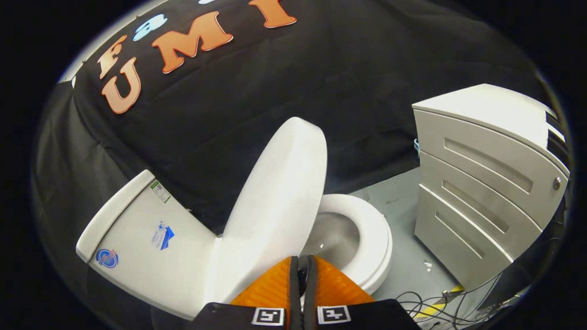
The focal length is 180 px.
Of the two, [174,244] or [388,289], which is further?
[388,289]

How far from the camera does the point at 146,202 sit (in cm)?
37.9

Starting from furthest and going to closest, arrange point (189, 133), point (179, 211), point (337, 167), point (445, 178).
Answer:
point (337, 167), point (189, 133), point (179, 211), point (445, 178)

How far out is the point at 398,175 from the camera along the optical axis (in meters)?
1.356

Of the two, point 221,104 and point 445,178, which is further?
point 221,104

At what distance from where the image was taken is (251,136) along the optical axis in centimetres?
107.8

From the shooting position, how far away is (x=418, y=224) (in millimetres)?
593

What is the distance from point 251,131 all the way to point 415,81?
1.111m

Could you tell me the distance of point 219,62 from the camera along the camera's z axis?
80.2 cm

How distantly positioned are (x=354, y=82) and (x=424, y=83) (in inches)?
18.50

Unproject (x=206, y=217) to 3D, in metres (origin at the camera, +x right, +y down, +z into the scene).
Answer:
(-0.741, 0.490, 1.355)

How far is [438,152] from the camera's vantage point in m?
0.337

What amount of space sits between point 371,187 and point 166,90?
164.3 cm

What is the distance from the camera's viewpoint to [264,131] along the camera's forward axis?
3.512 ft

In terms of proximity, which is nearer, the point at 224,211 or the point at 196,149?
the point at 196,149

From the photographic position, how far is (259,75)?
89.2cm

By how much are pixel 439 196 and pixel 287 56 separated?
3.393 ft

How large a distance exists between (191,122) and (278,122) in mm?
536

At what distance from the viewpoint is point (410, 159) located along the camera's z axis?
1.323 m

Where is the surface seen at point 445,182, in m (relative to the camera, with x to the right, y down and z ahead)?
(0.400, 0.044, 0.355)

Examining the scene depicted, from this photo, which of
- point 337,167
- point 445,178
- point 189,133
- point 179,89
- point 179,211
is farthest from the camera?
point 337,167

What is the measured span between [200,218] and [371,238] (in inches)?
56.65

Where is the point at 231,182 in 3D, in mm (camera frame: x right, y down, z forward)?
(-430, 137, 1219)
